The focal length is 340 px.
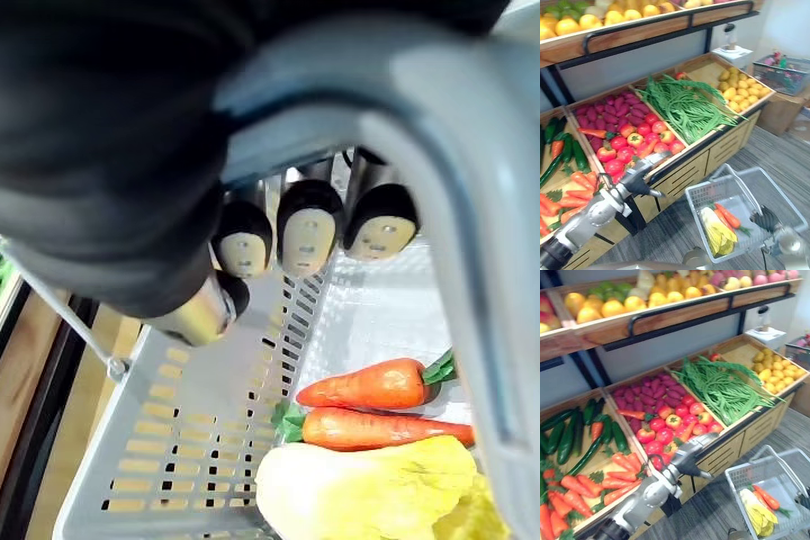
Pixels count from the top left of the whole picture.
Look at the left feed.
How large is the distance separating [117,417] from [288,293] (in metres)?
0.21

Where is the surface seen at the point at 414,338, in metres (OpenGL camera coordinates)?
(0.140, -0.067, -0.345)

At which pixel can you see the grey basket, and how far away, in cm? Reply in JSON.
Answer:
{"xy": [190, 451], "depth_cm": 26.8}

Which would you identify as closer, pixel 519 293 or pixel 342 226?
pixel 519 293

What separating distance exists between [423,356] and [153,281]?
12.58 inches

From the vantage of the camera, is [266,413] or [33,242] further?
[266,413]

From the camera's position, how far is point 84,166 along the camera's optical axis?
51mm

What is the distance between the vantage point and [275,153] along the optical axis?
6.9 centimetres

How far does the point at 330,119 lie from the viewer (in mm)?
63

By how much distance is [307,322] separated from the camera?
38.7 centimetres

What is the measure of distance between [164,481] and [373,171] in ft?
0.87

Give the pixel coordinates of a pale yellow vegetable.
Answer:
(369, 495)

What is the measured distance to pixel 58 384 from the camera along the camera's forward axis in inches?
14.99

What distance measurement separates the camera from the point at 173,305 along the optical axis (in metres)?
0.08

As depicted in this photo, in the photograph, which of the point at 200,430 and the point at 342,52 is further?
the point at 200,430

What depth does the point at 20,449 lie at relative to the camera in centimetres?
32.7

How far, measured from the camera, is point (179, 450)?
0.853ft

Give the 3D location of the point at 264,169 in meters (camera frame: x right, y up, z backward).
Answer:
(-0.001, 0.021, -0.071)

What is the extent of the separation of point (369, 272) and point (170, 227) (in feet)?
1.16
